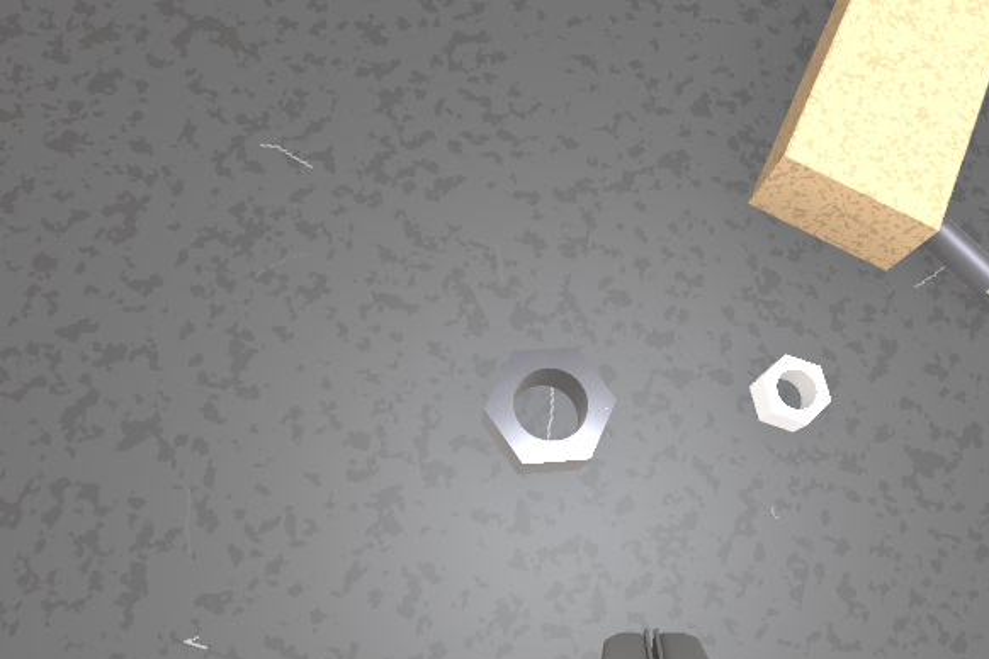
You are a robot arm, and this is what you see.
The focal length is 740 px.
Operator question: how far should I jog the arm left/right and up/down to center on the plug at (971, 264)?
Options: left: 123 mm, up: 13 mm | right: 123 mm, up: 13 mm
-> right: 123 mm, up: 13 mm
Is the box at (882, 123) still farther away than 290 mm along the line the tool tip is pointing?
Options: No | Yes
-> No
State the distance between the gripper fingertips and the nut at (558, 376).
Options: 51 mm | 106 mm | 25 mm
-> 106 mm
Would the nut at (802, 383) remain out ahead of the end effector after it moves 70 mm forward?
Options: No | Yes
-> Yes
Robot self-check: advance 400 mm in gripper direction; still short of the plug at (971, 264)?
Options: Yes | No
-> No
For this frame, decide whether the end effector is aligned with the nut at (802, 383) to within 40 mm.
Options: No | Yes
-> No
